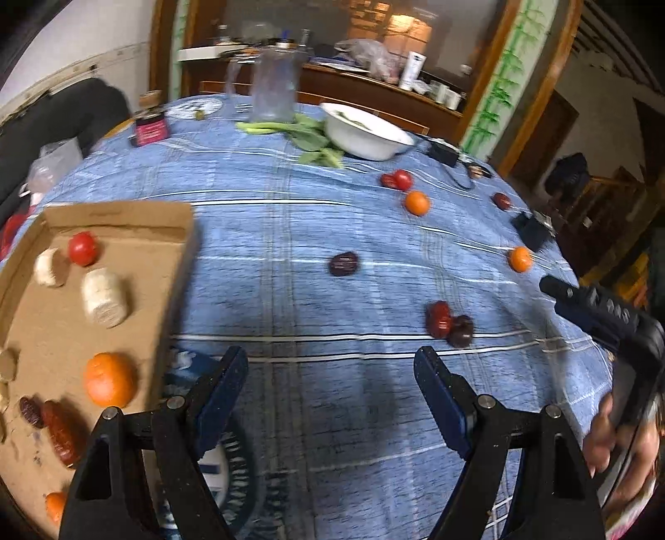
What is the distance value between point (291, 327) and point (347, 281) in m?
0.063

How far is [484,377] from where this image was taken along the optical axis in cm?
17.7

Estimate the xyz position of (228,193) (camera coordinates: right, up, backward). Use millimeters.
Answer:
(-105, 88, -236)

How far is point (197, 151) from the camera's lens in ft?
0.909

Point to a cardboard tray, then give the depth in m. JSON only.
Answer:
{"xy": [125, 216], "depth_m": 0.157}

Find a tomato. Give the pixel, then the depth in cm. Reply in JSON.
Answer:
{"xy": [401, 180], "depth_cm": 31.2}

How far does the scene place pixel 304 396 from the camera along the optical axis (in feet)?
0.472

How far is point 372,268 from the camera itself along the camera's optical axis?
8.72 inches

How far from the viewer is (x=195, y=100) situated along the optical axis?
0.411 m

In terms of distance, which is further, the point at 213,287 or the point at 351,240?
the point at 351,240

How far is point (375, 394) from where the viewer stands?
15.4cm

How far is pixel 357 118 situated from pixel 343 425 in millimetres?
441

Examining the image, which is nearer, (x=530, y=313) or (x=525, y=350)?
(x=525, y=350)

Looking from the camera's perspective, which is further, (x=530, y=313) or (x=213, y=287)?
(x=530, y=313)

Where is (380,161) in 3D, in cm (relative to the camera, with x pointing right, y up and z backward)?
(7.7, 18.6, -36.7)

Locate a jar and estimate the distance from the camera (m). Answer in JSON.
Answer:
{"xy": [150, 125], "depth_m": 0.253}

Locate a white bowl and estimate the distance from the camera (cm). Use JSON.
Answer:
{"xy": [366, 143], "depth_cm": 32.3}

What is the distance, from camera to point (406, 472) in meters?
0.122

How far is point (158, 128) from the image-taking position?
267 mm

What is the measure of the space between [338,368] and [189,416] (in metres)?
0.110

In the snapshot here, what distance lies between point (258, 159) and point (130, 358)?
26.6cm

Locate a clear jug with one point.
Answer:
[274,83]
